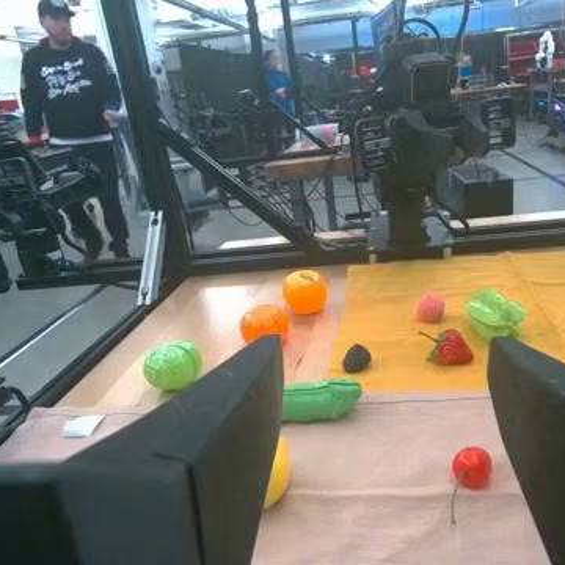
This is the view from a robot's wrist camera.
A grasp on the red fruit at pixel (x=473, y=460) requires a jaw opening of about 2.4 cm.
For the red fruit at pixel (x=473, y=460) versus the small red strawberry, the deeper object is the small red strawberry.
